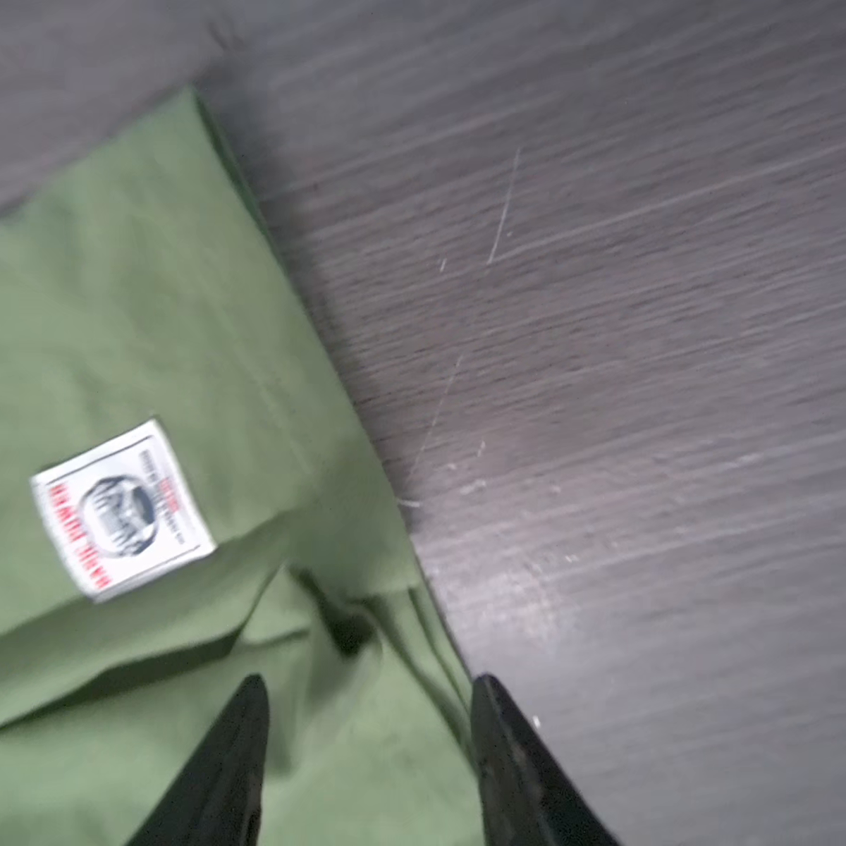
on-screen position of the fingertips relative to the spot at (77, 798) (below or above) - above
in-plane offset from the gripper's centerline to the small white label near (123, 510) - left by 7.6 cm, up by 0.1 cm
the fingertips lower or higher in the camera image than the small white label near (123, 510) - lower
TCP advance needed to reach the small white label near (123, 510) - 5.7 cm
